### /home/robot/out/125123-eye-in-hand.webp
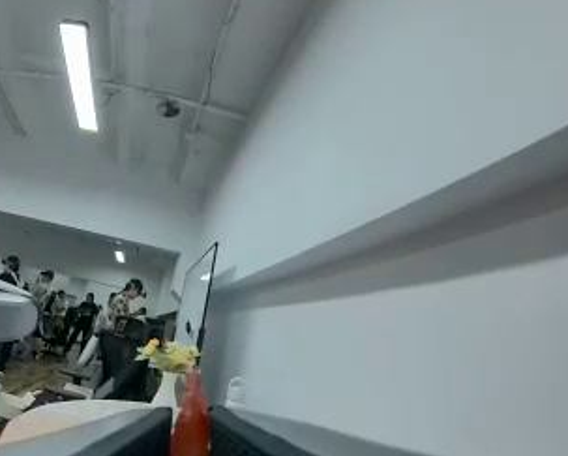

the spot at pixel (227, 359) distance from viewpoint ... 1.9 m.
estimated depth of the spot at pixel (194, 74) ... 2.3 m.
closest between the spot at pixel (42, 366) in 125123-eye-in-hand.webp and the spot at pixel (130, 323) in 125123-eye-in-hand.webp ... The spot at pixel (130, 323) in 125123-eye-in-hand.webp.
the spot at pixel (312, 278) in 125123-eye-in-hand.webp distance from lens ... 1.3 m.
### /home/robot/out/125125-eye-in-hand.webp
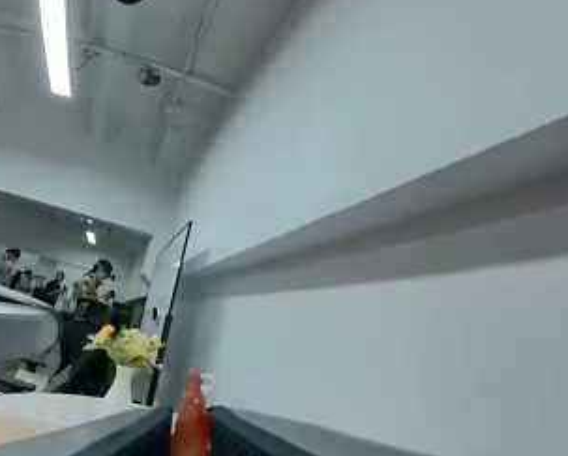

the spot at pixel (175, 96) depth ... 2.3 m.
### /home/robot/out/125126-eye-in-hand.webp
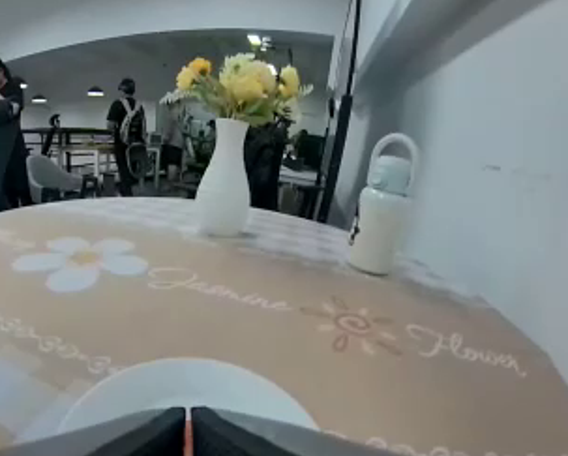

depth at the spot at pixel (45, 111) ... 4.0 m.
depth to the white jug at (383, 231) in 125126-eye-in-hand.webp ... 0.5 m.
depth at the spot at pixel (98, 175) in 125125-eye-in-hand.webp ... 2.9 m.
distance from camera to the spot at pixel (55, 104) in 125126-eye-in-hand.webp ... 4.0 m.
